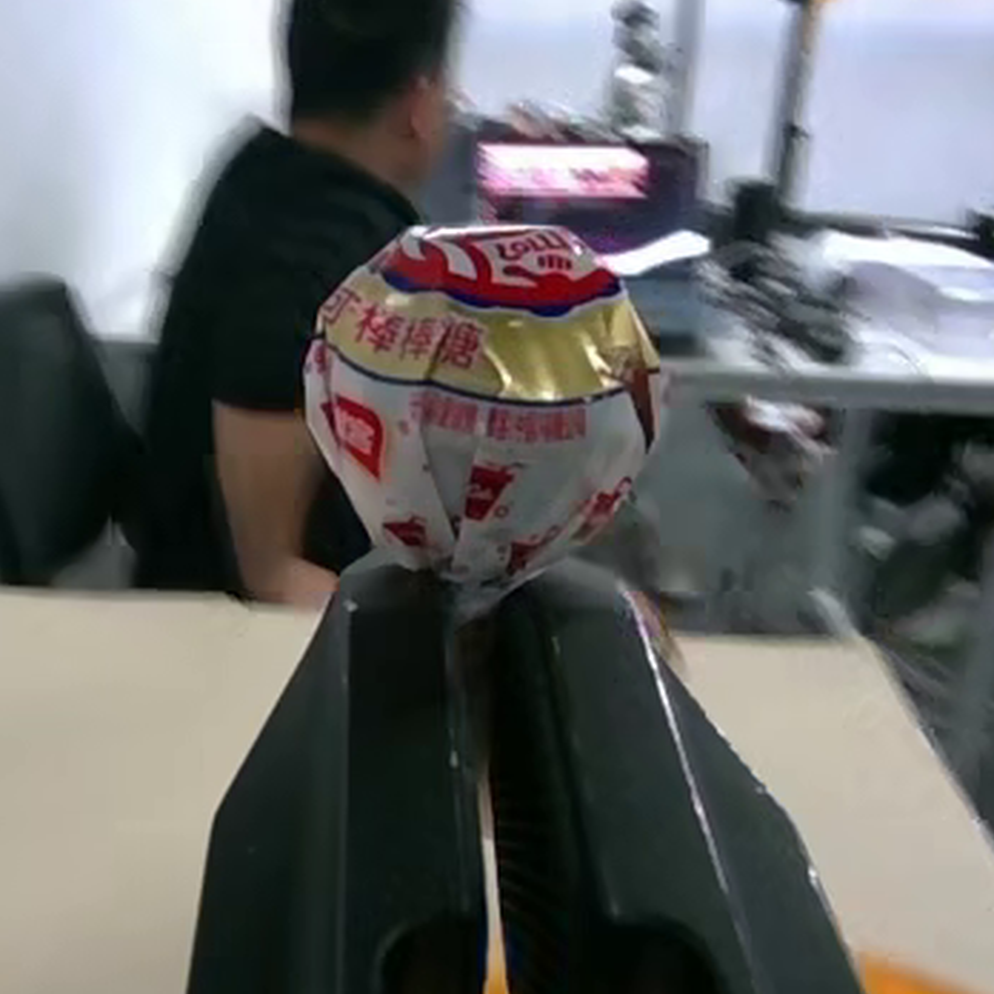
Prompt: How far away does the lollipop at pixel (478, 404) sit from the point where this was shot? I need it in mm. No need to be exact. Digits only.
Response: 78

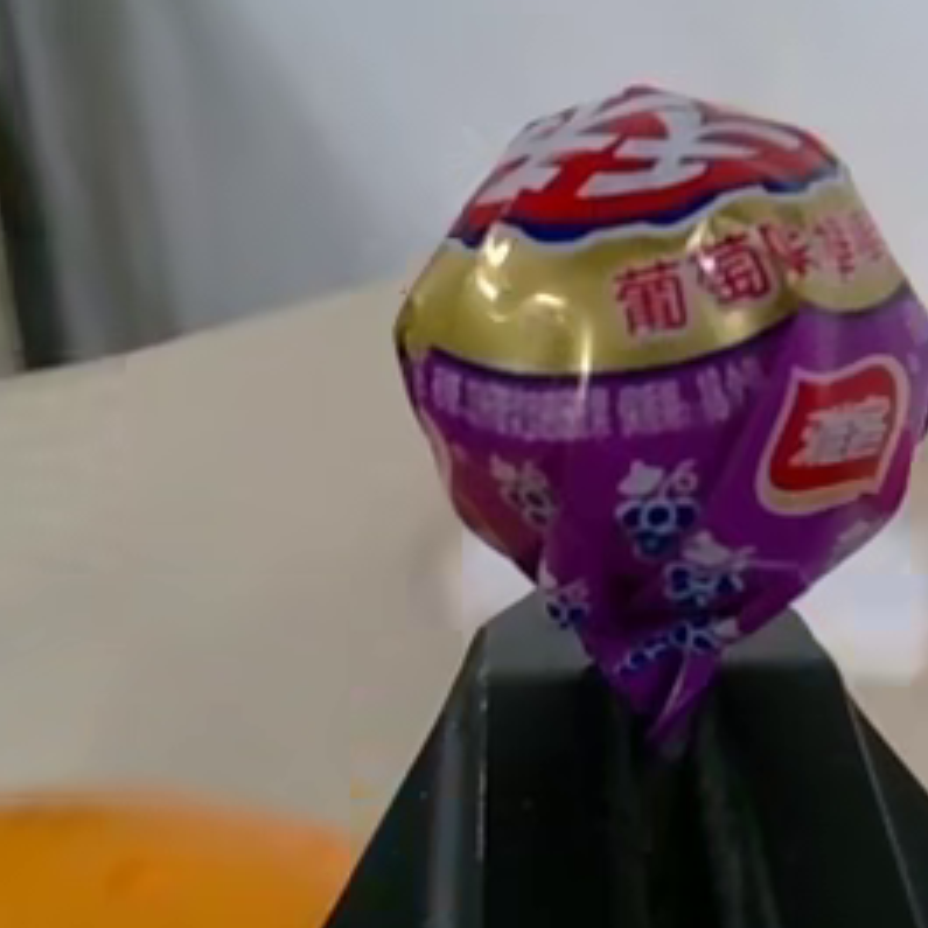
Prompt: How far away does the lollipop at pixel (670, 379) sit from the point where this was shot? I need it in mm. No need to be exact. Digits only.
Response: 70

